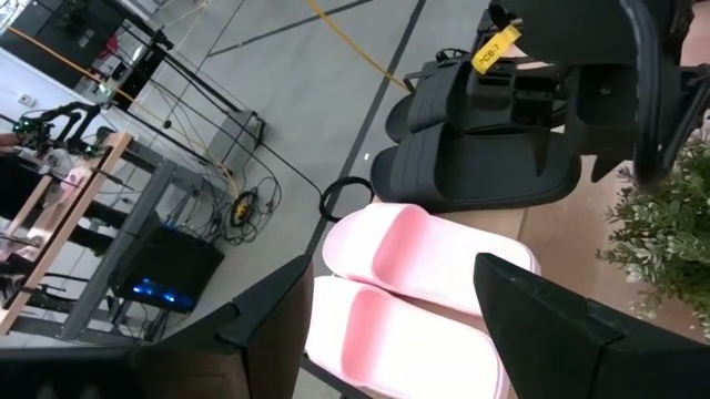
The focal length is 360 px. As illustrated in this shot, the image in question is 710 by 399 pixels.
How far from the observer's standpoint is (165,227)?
218.8 cm

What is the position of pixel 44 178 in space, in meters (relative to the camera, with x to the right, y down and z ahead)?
(-1.889, -0.146, 2.140)

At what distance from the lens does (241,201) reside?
259.6cm

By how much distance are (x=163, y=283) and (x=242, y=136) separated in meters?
1.275

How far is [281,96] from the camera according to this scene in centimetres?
299.5

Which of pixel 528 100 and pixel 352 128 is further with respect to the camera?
pixel 352 128

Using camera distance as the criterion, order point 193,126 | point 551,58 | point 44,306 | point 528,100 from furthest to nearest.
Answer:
point 193,126, point 44,306, point 528,100, point 551,58

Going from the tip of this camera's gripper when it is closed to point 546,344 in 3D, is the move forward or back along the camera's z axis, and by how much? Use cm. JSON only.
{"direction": "back", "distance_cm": 3.9}

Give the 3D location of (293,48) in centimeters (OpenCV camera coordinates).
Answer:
(-59.6, -142.7, 328.9)

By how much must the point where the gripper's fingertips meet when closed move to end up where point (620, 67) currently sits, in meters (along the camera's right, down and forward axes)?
(0.129, -0.091, 0.079)

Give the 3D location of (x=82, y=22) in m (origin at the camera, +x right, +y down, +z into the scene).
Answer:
(-1.579, -1.035, 2.035)

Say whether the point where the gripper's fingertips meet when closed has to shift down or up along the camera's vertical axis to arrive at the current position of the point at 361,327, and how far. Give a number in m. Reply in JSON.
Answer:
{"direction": "down", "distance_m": 0.102}

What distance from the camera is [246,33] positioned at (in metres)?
4.145

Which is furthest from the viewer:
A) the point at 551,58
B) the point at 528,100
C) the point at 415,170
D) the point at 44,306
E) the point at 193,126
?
the point at 193,126

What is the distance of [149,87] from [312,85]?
113.9 cm

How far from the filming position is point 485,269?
98 millimetres

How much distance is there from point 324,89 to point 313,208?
1027 millimetres

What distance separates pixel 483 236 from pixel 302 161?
2.152 metres

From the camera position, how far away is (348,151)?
2188 millimetres

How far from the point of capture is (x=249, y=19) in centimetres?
434.4

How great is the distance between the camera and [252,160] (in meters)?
2.808

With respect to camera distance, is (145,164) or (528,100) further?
(145,164)

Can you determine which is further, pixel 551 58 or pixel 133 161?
pixel 133 161

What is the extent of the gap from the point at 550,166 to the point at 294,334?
0.337 meters

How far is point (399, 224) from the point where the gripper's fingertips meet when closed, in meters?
0.272

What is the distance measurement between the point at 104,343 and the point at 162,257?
0.699 metres

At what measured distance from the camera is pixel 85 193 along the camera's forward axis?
2024mm
